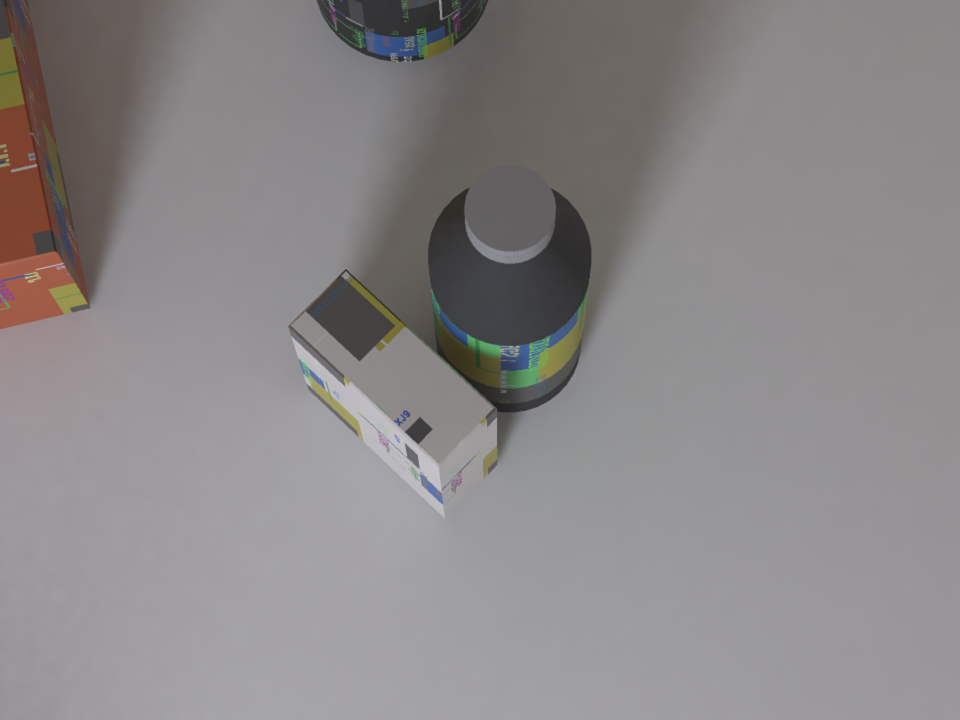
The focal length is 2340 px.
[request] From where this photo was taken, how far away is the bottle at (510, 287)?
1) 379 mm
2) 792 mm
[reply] 2) 792 mm
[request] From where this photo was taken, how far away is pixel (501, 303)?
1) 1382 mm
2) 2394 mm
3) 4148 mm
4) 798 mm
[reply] 4) 798 mm
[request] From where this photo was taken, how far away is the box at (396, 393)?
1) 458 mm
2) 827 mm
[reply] 2) 827 mm
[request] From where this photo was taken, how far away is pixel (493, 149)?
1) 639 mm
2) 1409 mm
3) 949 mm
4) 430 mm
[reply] 3) 949 mm
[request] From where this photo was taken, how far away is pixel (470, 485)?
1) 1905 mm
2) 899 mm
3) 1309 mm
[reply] 2) 899 mm
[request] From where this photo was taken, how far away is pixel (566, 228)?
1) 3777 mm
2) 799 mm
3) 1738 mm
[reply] 2) 799 mm
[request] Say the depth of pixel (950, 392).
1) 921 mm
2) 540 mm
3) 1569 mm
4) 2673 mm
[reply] 1) 921 mm
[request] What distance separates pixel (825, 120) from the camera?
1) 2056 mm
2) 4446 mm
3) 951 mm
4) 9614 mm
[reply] 3) 951 mm
